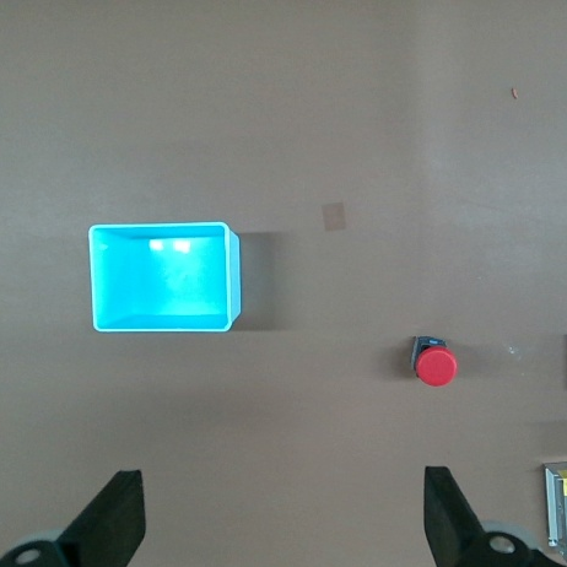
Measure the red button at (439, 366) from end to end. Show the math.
True size ≈ 3.8 cm
Opposite edges: (416, 366), (457, 366)
Size in the image = 457 − 416 = 41 px
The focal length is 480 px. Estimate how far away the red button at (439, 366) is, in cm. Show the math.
Depth = focal length × true size ÷ size in the image = 480 × 3.8 ÷ 41 = 44.5 cm
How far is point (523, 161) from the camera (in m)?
0.51
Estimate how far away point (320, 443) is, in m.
0.55
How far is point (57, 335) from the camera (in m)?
0.56
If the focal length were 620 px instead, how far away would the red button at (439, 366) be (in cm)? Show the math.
Depth = focal length × true size ÷ size in the image = 620 × 3.8 ÷ 41 = 57.5 cm
